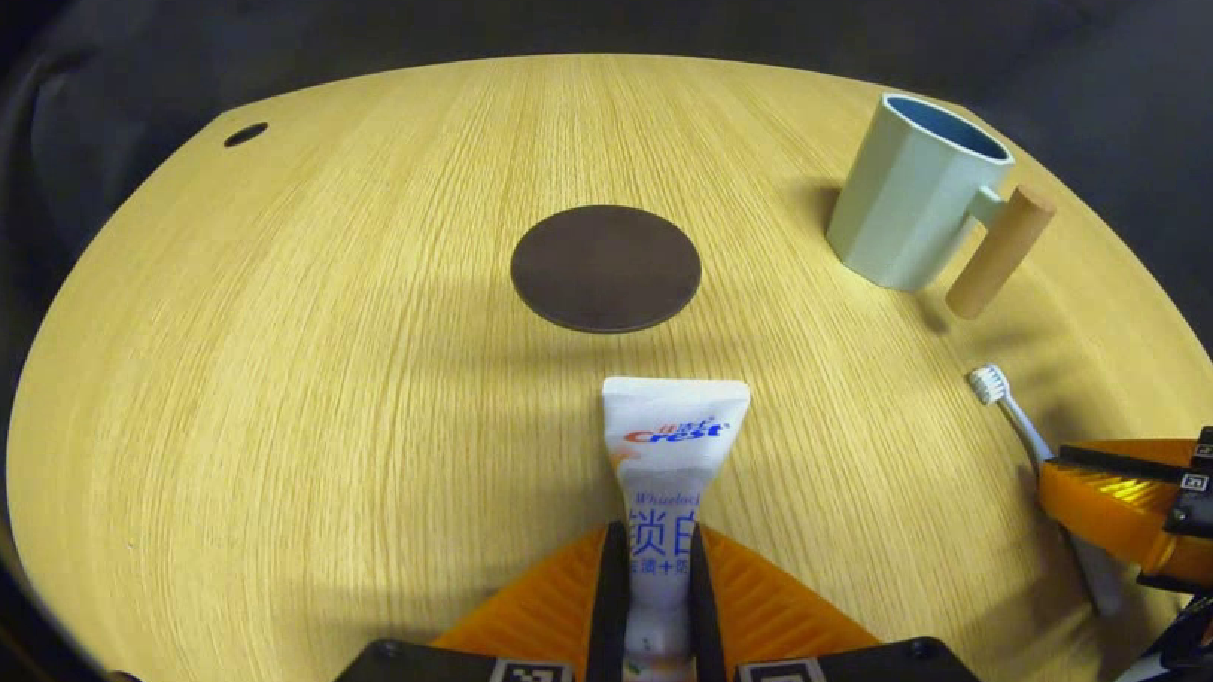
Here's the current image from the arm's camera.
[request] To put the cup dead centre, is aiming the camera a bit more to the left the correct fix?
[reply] no
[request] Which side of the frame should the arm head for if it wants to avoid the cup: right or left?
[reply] left
